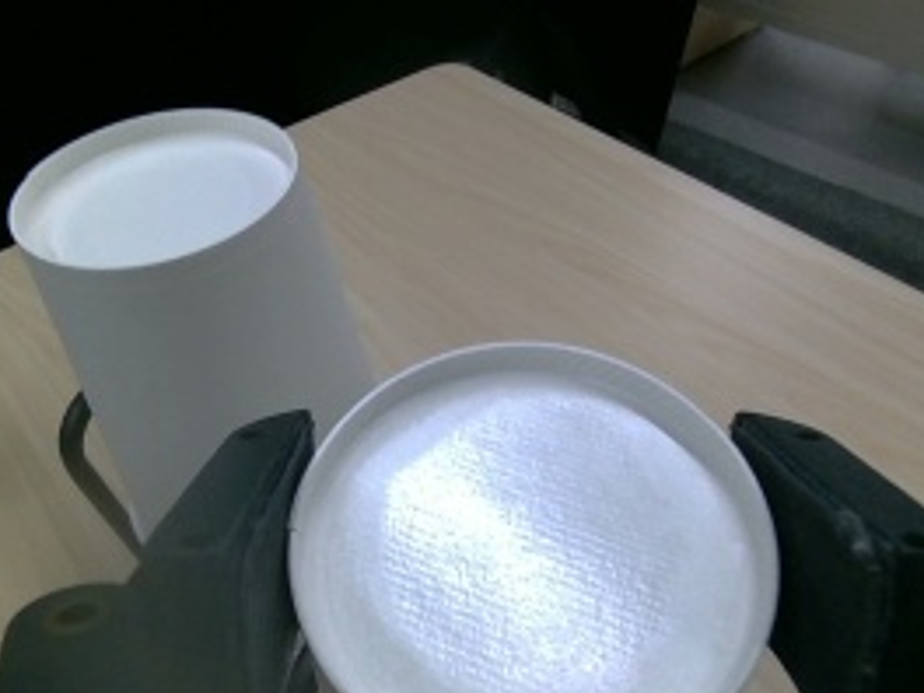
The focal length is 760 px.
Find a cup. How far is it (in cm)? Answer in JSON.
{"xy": [162, 218], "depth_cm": 13.9}
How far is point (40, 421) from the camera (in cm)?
37.7
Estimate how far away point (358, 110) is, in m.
0.56
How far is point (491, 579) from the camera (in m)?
0.08
